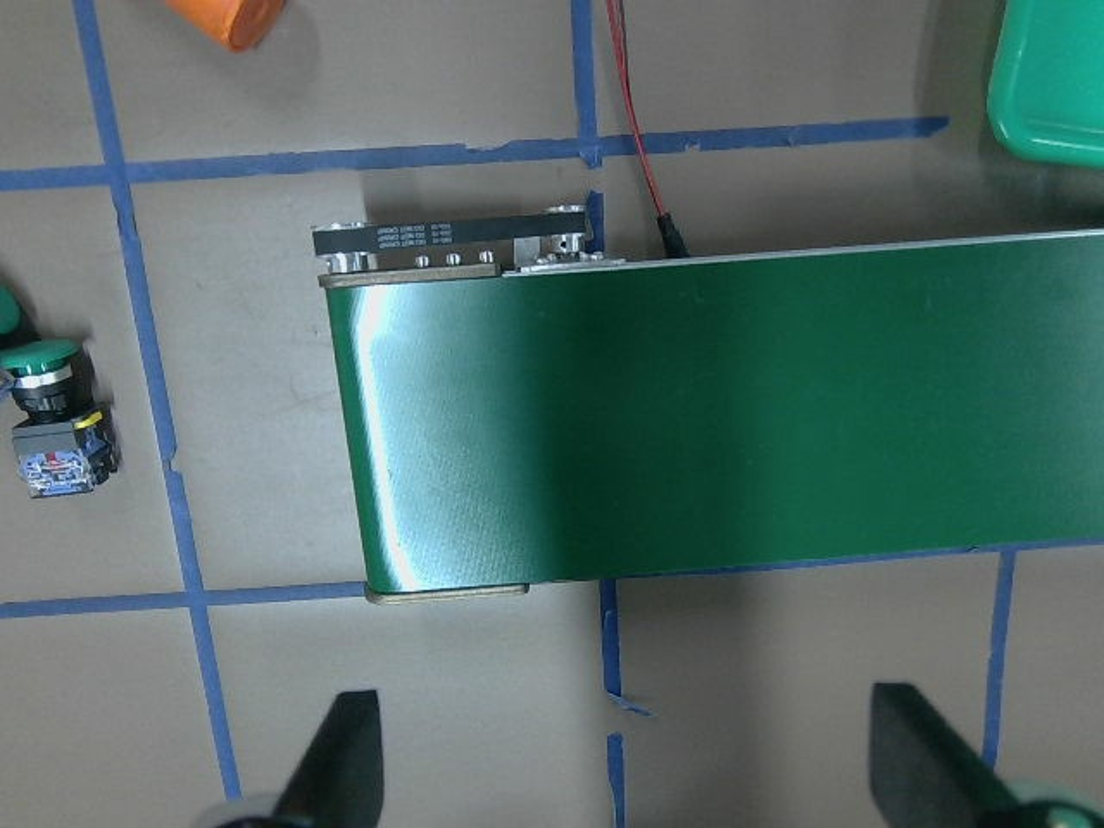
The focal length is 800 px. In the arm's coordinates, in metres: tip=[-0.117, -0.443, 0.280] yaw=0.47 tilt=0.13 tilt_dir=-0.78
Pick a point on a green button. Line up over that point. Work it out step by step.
Green button: pixel (40, 357)
Going straight down, the gripper lands at: (567, 436)
Gap right in the image ≈ -0.258 m
Gap up in the image ≈ 0.037 m
Image right, in the arm's axes = (cos(yaw), sin(yaw)) = (cos(0.47), sin(0.47)) = (0.892, 0.453)
Image up, in the arm's axes = (-sin(yaw), cos(yaw)) = (-0.453, 0.892)
Move = gap right × image right + gap up × image up = -0.258 × (0.892, 0.453) + 0.037 × (-0.453, 0.892) = (-0.247, -0.084) m
Target = tip + move = (-0.117, -0.443) + (-0.247, -0.084) = (-0.364, -0.527) m
Length of the move = √((-0.247)² + (-0.084)²) = 0.261 m
Already lined up (within 0.02 m)? 0.261 ≥ 0.02, so no
